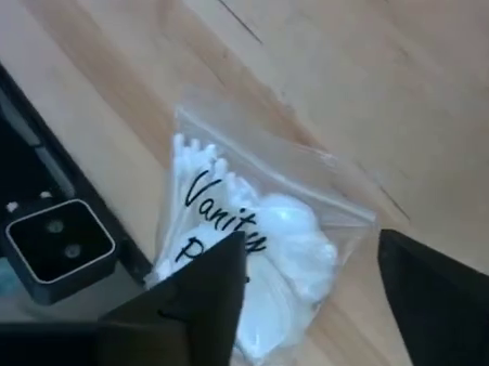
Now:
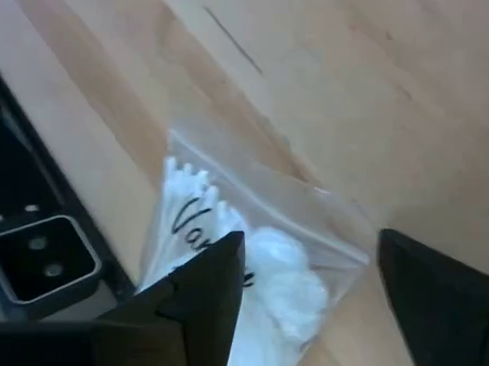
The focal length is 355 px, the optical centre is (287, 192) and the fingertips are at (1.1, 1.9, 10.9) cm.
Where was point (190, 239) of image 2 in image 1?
[203, 210]
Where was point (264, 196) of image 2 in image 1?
[271, 164]
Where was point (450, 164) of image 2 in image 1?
[449, 119]
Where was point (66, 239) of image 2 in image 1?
[82, 222]
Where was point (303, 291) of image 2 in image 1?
[313, 252]
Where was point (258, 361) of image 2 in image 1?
[274, 322]
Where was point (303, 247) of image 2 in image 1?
[311, 210]
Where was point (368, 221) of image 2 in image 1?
[373, 180]
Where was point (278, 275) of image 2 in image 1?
[289, 238]
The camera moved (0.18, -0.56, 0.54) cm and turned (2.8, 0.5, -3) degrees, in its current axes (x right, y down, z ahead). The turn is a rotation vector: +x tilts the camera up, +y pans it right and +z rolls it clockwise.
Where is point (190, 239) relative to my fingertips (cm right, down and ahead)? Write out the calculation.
Same point in image 1: (203, 210)
Lens distortion: small
Without the rotation = (203, 210) rotated by (-2.8, -0.5, 3) degrees = (198, 223)
Disparity in y = 223 - 239 = -16 px
Pixels from centre = 223 - 192 = 31 px
Depth = (focal length * move down - pixels from centre * move ahead) / disparity = (355 * (-0.56) - 31 * 0.54) / (-16) = (-198.8 - 16.74) / (-16) = -215.54 / (-16) = 13.5 cm
Right of the camera = (x - centre x) * depth / focal length = (190 - 287) * 13.5 / 355 = -3.7 cm
Down from the camera = (y - centre y) * depth / focal length = (239 - 192) * 13.5 / 355 = 1.8 cm
From the fingertips = (right, down, depth) - fingertips = (-3.7, 1.8, 13.5) - (1.1, 1.9, 10.9) = (-4.8, -0.1, 2.6) cm
Between the fingers? no
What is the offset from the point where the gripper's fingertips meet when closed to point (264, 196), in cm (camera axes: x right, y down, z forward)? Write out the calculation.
Same point in image 1: (271, 164)
Lens distortion: small
Without the rotation = (271, 164) rotated by (-2.8, -0.5, 3) degrees = (269, 181)
Disparity in y = 181 - 196 = -15 px
Pixels from centre = 181 - 192 = -11 px
Depth = (focal length * move down - pixels from centre * move ahead) / disparity = (355 * (-0.56) - (-11) * 0.54) / (-15) = (-198.8 - (-5.94)) / (-15) = -192.86 / (-15) = 12.9 cm
Right of the camera = (x - centre x) * depth / focal length = (264 - 287) * 12.9 / 355 = -0.8 cm
Down from the camera = (y - centre y) * depth / focal length = (196 - 192) * 12.9 / 355 = 0.1 cm
From the fingertips = (right, down, depth) - fingertips = (-0.8, 0.1, 12.9) - (1.1, 1.9, 10.9) = (-1.9, -1.8, 2.0) cm
Between the fingers? no
